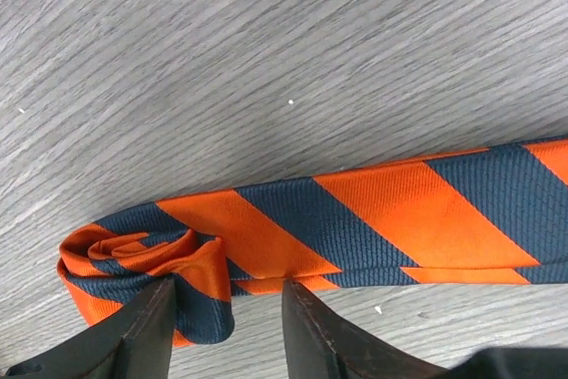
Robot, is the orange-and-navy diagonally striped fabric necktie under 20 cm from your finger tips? Yes.
